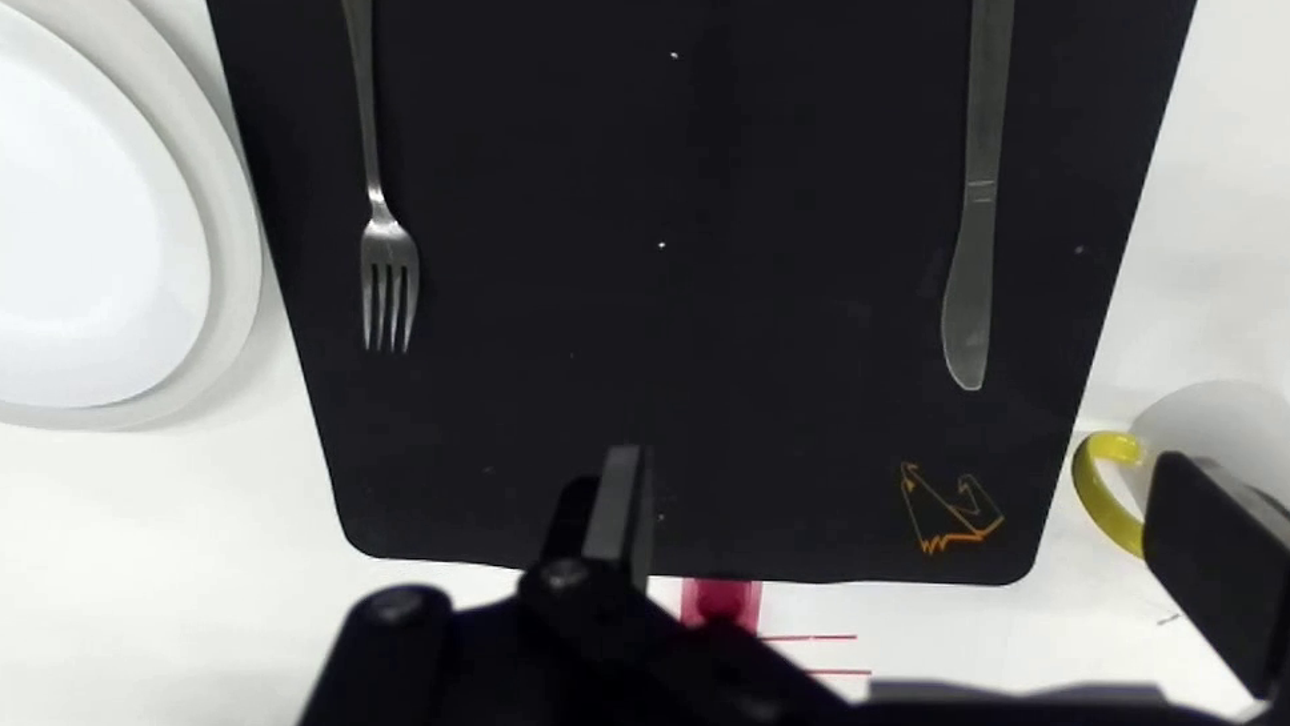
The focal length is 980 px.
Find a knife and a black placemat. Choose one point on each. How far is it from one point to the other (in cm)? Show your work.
Knife: pixel (984, 157), depth ≈ 39.4 cm
Black placemat: pixel (678, 157), depth ≈ 39.7 cm
Difference in the image plane ≈ 12.3 cm
Depth difference = 39.7 - 39.4 = 0.3 cm
Distance = √(difference in the image plane² + depth difference²) = √(12.3² + 0.3²) = 12.3 cm
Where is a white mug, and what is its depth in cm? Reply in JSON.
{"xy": [1224, 436], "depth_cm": 43.2}
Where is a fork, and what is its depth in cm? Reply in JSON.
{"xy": [371, 145], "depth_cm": 39.6}
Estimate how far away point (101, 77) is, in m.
0.36
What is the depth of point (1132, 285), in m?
0.43
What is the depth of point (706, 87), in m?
0.38
